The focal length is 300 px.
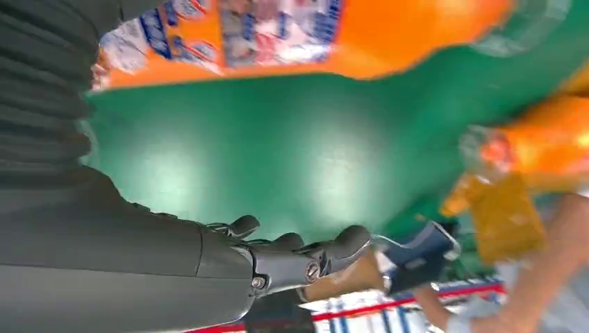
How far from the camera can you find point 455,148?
0.36 m

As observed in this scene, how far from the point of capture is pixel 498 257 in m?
0.39

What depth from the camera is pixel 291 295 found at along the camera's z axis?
1.70 meters

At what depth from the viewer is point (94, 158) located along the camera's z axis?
11.02 inches

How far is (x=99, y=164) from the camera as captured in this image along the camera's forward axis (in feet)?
0.94

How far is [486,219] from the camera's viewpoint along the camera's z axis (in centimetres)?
42.5

